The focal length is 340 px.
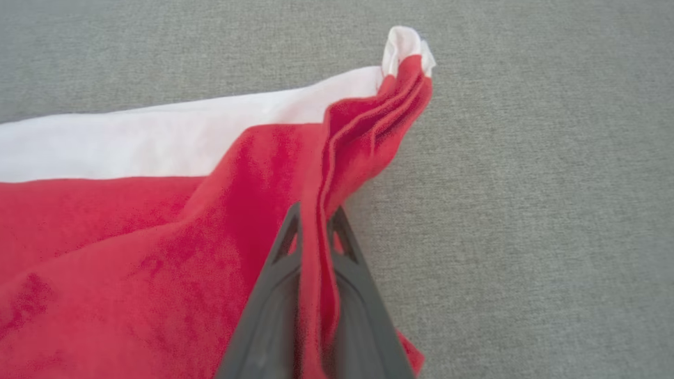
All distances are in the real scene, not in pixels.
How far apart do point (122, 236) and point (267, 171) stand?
65 millimetres

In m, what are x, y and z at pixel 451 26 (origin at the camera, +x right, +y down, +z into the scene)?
(0.064, -0.091, 0.193)

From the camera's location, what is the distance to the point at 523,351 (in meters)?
0.134

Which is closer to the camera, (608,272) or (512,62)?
(608,272)

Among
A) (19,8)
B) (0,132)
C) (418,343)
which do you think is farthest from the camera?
(19,8)

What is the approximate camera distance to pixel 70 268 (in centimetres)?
12.8

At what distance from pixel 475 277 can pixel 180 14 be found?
20.8 cm

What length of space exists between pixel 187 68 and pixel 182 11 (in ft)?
0.145

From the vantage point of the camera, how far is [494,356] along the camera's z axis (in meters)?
0.133

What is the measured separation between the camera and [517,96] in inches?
6.94

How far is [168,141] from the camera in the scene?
162 millimetres

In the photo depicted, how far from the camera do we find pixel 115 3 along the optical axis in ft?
0.650

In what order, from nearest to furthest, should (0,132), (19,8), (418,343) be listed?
(418,343)
(0,132)
(19,8)

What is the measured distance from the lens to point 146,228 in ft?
0.469

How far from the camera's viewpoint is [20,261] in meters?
0.136

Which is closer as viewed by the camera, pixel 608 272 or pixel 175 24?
pixel 608 272

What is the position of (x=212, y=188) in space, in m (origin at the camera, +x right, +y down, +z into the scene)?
(-0.052, -0.001, 0.142)

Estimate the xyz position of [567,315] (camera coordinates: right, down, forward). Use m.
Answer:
(0.096, 0.053, 0.140)

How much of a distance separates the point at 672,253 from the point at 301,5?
0.734 ft

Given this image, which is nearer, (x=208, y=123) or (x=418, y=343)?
(x=418, y=343)

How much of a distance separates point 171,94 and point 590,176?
208 mm

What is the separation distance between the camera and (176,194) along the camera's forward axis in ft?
0.494

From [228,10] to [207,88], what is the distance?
0.184ft
